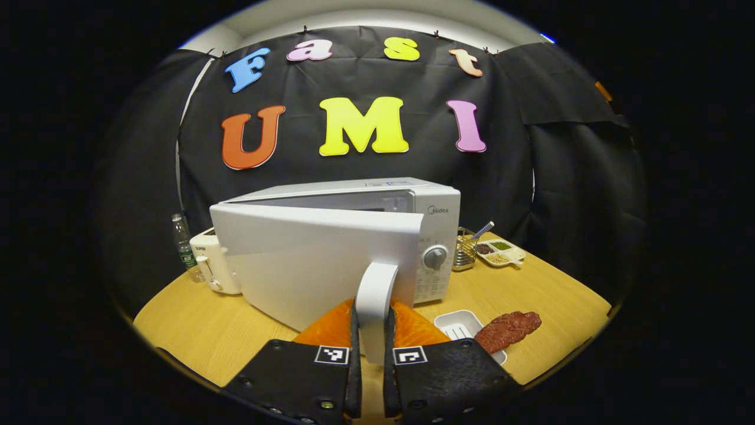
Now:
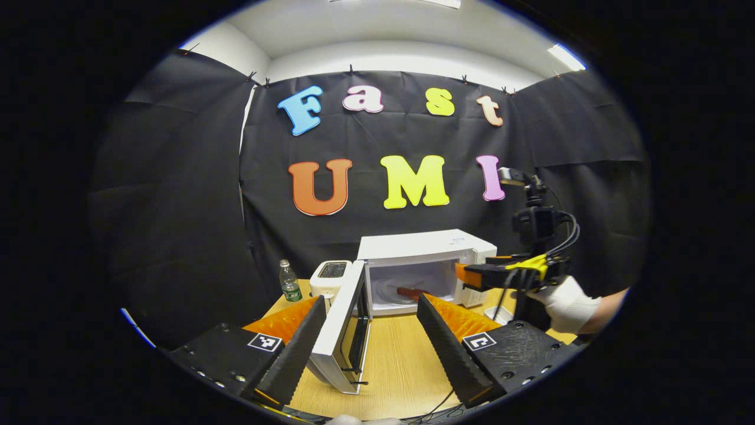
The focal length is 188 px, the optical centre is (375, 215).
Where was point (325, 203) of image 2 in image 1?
[251, 155]
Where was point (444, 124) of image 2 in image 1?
[405, 68]
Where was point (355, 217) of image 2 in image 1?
[286, 168]
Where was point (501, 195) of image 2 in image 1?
[481, 146]
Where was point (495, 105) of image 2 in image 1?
[473, 58]
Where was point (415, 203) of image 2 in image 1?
[361, 149]
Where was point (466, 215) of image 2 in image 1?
[433, 166]
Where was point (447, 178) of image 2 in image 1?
[407, 122]
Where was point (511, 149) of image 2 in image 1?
[493, 102]
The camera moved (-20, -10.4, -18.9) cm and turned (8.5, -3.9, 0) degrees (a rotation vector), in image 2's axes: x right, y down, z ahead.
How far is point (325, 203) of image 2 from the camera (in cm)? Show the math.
Same point in image 1: (251, 155)
Lens distortion: too large to triangulate
Depth by eye ≈ 81.8 cm
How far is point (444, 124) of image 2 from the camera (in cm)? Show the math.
Same point in image 1: (405, 68)
Lens distortion: too large to triangulate
Depth by eye ≈ 87.3 cm
